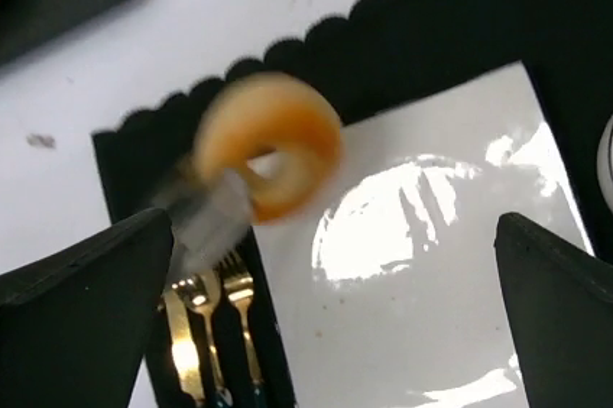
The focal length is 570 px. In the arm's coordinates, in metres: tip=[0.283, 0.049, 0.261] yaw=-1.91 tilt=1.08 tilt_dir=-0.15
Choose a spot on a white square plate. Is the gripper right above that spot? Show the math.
White square plate: at (383, 272)
Going straight down, the gripper lands at: (464, 243)
Gap right in the image ≈ -0.053 m
Gap up in the image ≈ -0.020 m
Image right, in the arm's axes = (cos(yaw), sin(yaw)) = (cos(-1.91), sin(-1.91)) = (-0.333, -0.943)
Image up, in the arm's axes = (-sin(yaw), cos(yaw)) = (0.943, -0.333)
Move = gap right × image right + gap up × image up = -0.053 × (-0.333, -0.943) + (-0.020) × (0.943, -0.333) = (-0.001, 0.057) m
Goal = tip + move = (0.283, 0.049) + (-0.001, 0.057) = (0.282, 0.106) m
Length of the move = √((-0.001)² + 0.057²) = 0.057 m
Lined up (within 0.02 m)? 0.057 ≥ 0.02, so no
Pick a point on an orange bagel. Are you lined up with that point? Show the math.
Orange bagel: at (263, 113)
Going straight down, the gripper lands at: (464, 243)
Gap right in the image ≈ -0.092 m
Gap up in the image ≈ 0.068 m
Image right, in the arm's axes = (cos(yaw), sin(yaw)) = (cos(-1.91), sin(-1.91)) = (-0.333, -0.943)
Image up, in the arm's axes = (-sin(yaw), cos(yaw)) = (0.943, -0.333)
Move = gap right × image right + gap up × image up = -0.092 × (-0.333, -0.943) + 0.068 × (0.943, -0.333) = (0.095, 0.064) m
Goal = tip + move = (0.283, 0.049) + (0.095, 0.064) = (0.378, 0.113) m
Length of the move = √(0.095² + 0.064²) = 0.115 m
Lined up (within 0.02 m)? 0.115 ≥ 0.02, so no
